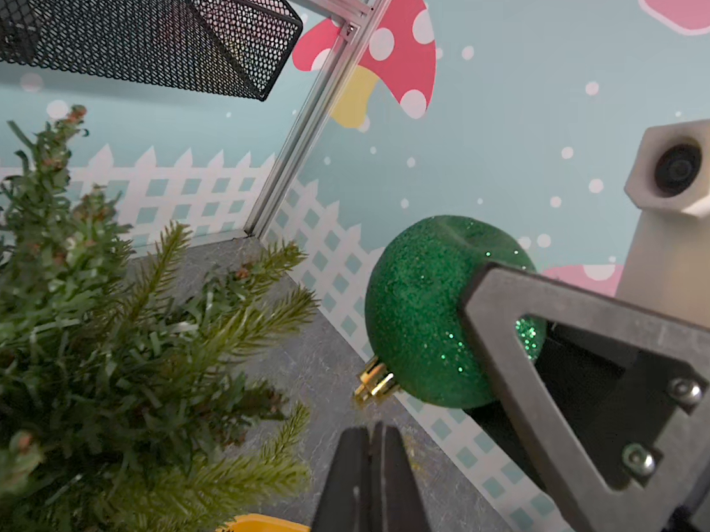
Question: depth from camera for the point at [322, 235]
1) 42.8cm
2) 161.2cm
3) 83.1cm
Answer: 3)

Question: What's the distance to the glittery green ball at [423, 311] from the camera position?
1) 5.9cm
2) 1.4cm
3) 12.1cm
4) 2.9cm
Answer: 3)

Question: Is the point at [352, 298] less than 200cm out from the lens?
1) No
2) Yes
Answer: 2)

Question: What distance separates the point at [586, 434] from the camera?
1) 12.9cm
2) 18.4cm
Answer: 1)

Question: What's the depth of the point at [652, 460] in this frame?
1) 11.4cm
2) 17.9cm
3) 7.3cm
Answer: 1)

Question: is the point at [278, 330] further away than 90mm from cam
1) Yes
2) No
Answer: 1)

